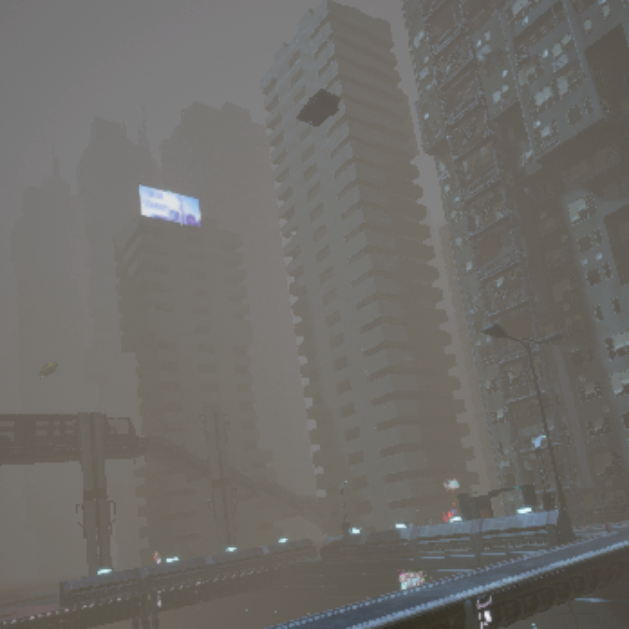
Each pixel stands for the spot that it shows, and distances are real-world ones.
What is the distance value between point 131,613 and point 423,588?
32090 mm

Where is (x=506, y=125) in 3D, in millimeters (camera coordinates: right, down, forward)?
(17647, -16607, 54448)

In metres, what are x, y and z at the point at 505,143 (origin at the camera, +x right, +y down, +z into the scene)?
(17.52, -15.03, 54.34)

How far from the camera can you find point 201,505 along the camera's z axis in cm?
7692

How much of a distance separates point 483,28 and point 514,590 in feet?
166

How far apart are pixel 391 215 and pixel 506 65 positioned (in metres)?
24.6

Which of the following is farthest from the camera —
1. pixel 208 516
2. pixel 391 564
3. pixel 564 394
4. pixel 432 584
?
pixel 208 516

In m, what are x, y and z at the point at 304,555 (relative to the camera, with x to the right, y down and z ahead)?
(-0.88, 24.67, 55.94)

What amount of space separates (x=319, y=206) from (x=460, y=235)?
84.5 feet

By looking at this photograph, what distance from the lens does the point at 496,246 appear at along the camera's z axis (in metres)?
57.2

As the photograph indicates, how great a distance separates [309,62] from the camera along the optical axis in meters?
84.7

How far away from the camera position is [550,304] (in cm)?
4969

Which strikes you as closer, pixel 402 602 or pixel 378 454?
pixel 402 602

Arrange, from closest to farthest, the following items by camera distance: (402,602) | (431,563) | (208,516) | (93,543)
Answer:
1. (402,602)
2. (431,563)
3. (93,543)
4. (208,516)

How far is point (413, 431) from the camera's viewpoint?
63.7 meters

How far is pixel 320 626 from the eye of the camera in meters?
18.7

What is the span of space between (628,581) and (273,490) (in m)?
48.6

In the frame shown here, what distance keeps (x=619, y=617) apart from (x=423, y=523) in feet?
107

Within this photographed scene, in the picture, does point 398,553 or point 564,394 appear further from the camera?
point 564,394

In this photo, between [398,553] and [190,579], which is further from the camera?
[190,579]

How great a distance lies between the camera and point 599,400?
45.1m

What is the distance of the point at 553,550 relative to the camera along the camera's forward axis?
1180 inches

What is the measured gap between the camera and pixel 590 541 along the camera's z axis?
31.6m
